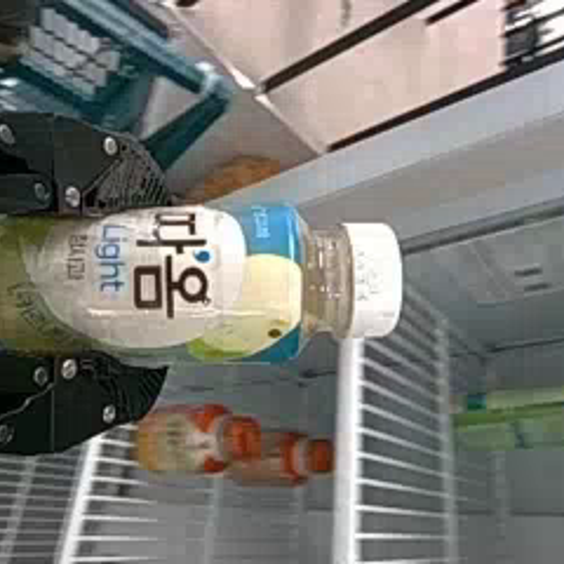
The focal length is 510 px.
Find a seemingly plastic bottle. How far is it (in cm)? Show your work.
Pixel: (297, 457)
Edges: (280, 431), (280, 485)
Size in the image = 485 - 431 = 54 px
Physical size: about 6.3 cm
Distance from the camera = focal length * physical size / size in the image = 510 * 6.3 / 54 = 59.5 cm
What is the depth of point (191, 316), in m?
0.15
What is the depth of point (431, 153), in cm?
32.4
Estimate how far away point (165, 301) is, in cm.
14.7
